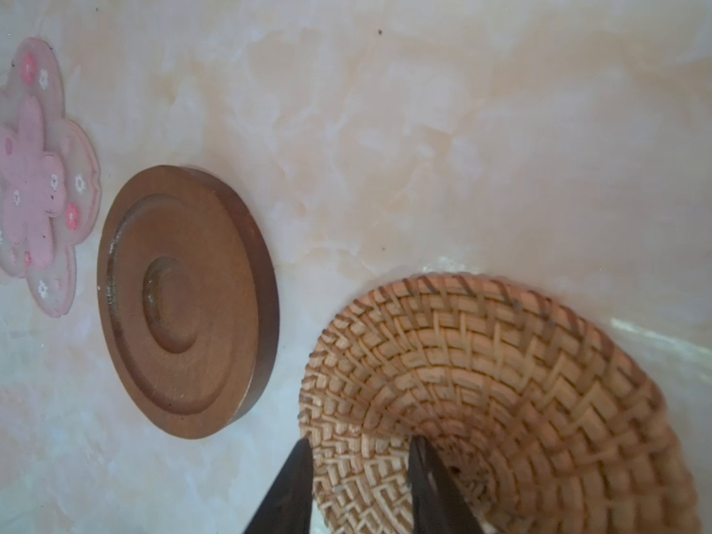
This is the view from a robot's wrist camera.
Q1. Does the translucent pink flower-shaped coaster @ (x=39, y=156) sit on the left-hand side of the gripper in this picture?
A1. Yes

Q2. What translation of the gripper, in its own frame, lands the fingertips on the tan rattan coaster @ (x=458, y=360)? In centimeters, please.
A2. In the end effector's own frame, reaching the tan rattan coaster @ (x=458, y=360) takes a move of 2.8 cm to the right, 2.8 cm up and 0.6 cm forward.

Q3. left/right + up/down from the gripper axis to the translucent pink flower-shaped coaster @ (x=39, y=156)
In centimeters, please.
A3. It's 19.8 cm to the left and 5.9 cm up in the gripper's frame.

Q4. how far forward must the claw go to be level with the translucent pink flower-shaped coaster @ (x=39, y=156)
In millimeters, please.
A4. I'd say 149 mm.

